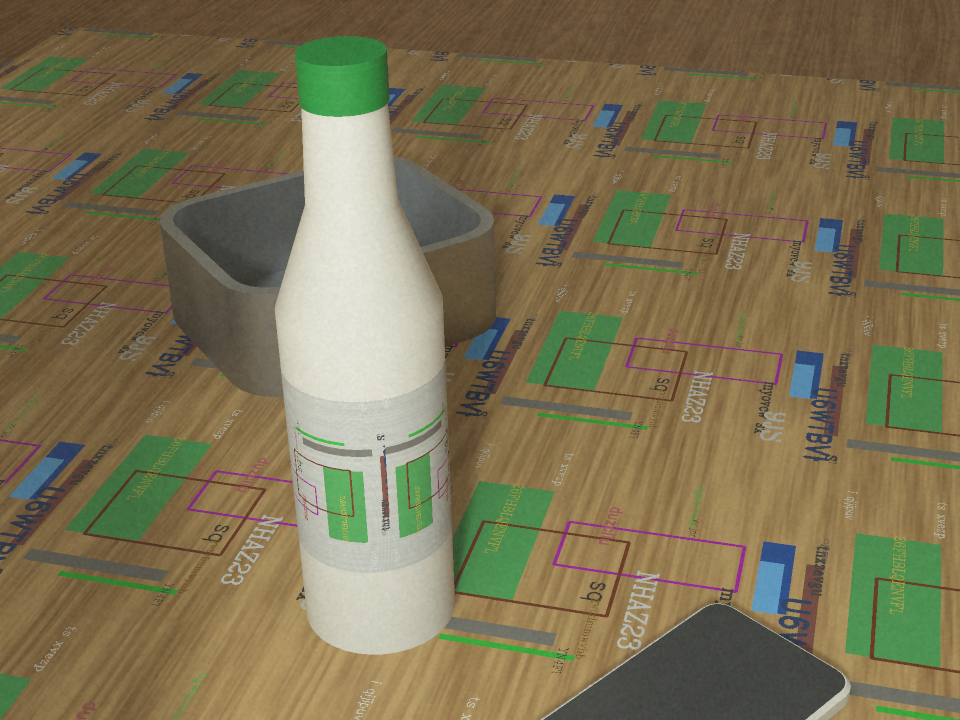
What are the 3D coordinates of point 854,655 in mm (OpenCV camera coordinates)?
(143, 113, 564)

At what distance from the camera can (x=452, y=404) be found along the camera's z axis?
0.727 meters

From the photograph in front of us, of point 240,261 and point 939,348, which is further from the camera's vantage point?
point 240,261

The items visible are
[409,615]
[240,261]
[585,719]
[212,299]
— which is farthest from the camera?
[240,261]

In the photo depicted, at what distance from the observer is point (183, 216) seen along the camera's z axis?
79.9cm

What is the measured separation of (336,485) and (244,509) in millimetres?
135

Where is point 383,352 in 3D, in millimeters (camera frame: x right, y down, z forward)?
(-33, -3, 505)

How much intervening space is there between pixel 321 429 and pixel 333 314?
0.152 feet

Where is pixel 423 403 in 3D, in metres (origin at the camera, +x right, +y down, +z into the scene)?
(-0.020, 0.015, 0.525)

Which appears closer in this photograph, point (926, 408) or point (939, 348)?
point (926, 408)

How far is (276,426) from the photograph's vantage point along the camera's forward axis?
2.341 feet

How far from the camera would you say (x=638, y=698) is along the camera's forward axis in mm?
535

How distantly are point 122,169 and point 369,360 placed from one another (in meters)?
0.546

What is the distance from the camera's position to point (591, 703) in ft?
1.750

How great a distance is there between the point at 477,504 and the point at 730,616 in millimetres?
133

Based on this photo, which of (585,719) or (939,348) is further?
(939,348)

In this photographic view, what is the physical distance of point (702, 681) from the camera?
1.778 feet

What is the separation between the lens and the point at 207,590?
607 mm

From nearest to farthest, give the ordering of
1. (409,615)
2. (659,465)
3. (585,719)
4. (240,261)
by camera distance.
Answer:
1. (585,719)
2. (409,615)
3. (659,465)
4. (240,261)

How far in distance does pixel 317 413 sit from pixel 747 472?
23.7cm

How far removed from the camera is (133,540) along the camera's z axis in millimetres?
637

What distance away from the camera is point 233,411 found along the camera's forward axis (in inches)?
28.59

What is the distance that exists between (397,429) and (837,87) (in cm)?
68.8
